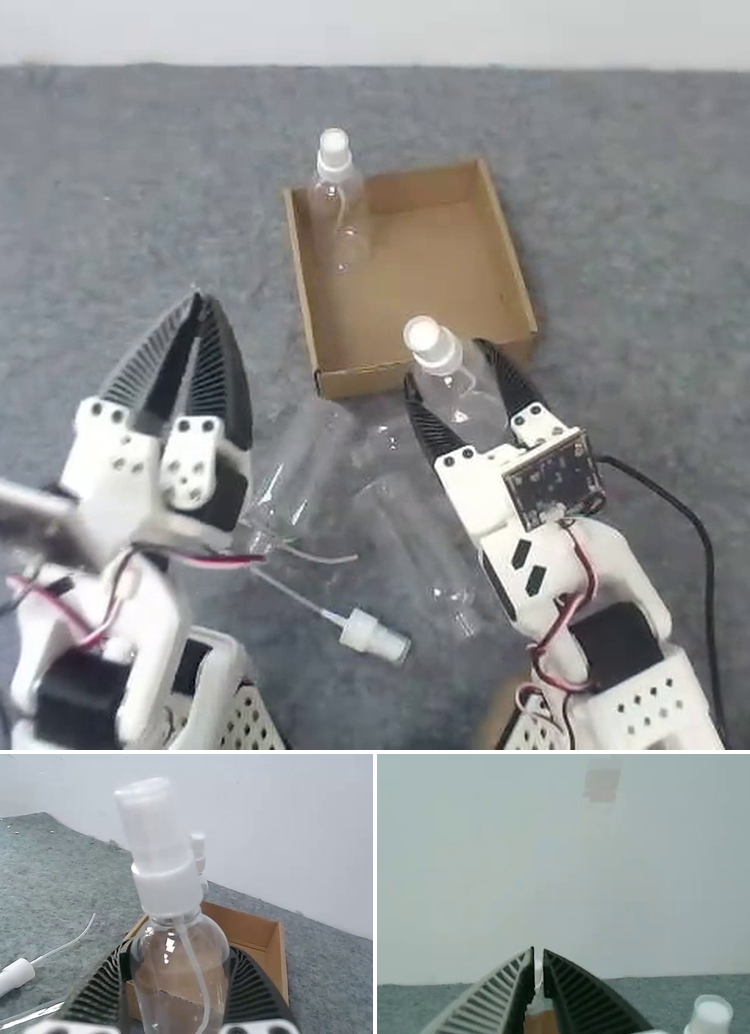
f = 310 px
Question: I need to know which is nearer the camera, point (721, 763) or point (461, 872).
Answer: point (461, 872)

Question: How far apart, point to point, are point (721, 763) and the white wall at (486, 838)? Report lengths in mm. A rough figure will do.
Answer: 429

Question: Quick sanity check: the white wall at (486, 838) more than 700mm out from the camera? (yes/no)
Answer: no

Question: What distance separates point (468, 770) from the camera? Report lengths in mm. A rough figure will do.
Answer: 441

Question: Depth ordering question: point (384, 875) in front of point (556, 906) relative to the camera? (yes/no)
Answer: yes

Question: Who is nearer to the camera, point (673, 971) or point (468, 979)?
Answer: point (468, 979)

Question: how far point (468, 770) from point (556, 906)
Report lengths in mm. A rough figure will do.
Answer: 248

Question: What's the straight distance from point (468, 979) over to point (673, 971)? Report lengths in mm. A rough figure will do.
Answer: 419

